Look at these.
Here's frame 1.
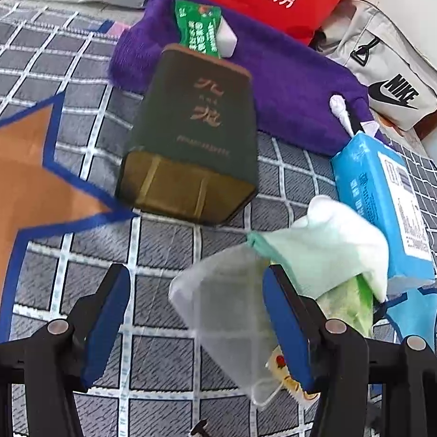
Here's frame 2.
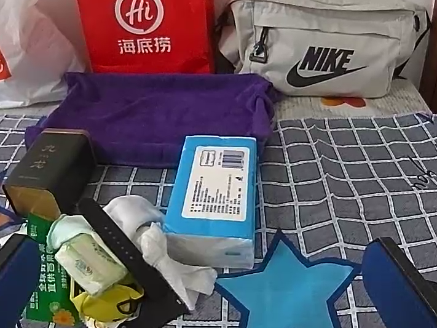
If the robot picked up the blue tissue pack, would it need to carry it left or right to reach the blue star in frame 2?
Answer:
right
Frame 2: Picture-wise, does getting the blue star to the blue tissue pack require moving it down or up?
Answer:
up
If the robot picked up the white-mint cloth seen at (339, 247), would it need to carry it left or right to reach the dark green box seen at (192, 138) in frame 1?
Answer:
left
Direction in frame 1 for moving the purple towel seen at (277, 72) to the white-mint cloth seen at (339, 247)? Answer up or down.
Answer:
down
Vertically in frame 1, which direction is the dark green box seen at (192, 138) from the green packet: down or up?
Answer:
down
